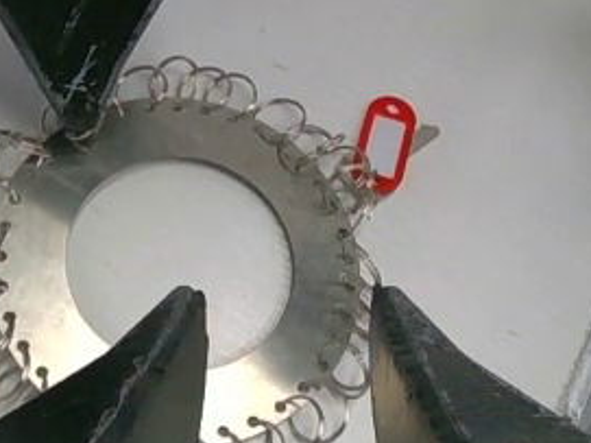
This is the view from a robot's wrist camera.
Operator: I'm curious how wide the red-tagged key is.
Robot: 2.3 cm
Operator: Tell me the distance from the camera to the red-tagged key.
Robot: 37.2 cm
